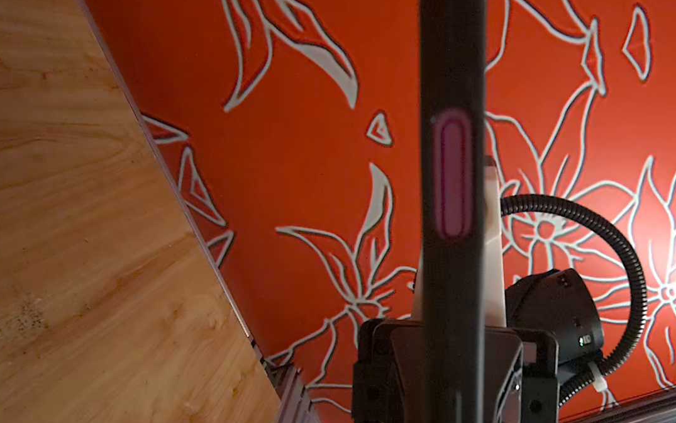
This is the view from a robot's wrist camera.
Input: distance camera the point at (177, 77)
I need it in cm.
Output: The camera is 62.5 centimeters from the point at (177, 77).
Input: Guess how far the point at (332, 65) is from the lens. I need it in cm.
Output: Maybe 59.2 centimeters.
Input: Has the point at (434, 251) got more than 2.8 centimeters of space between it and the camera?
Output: yes
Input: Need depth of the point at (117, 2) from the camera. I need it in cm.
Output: It's 61.2 centimeters away.
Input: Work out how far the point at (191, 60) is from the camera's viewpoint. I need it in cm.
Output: About 61.6 centimeters.
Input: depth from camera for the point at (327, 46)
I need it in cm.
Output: About 58.7 centimeters.
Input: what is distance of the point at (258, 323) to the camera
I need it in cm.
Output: The point at (258, 323) sits about 70.6 centimeters away.
